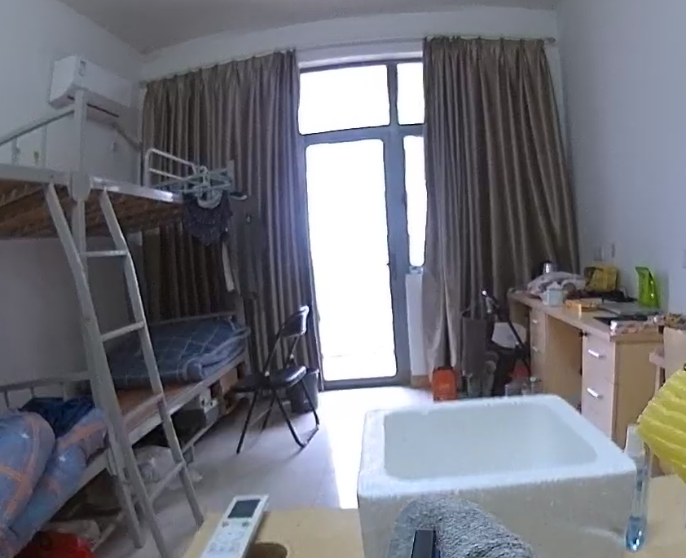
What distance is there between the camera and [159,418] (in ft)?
6.473

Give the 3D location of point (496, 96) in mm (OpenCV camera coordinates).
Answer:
(1060, -1428, 3514)

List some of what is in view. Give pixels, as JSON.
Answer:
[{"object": "foam box", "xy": [499, 475]}]

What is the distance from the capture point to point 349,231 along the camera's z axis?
3.882 meters

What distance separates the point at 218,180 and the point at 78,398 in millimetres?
1765

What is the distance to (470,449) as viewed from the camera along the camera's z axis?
1.329 feet

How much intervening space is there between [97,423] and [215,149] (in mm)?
2611

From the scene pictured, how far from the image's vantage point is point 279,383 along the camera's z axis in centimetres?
283.0

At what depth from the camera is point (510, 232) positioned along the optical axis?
352.9 centimetres

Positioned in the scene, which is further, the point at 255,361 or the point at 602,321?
the point at 255,361

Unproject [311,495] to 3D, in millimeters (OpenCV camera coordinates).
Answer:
(-165, 957, 2114)

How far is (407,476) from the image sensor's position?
0.407m

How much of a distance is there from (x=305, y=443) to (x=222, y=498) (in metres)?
0.730

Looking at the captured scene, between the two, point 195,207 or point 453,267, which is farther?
point 453,267

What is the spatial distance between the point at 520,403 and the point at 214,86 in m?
3.975

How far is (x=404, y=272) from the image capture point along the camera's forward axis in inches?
150.55

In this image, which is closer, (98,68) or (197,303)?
(98,68)

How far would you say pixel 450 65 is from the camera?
3.560 m
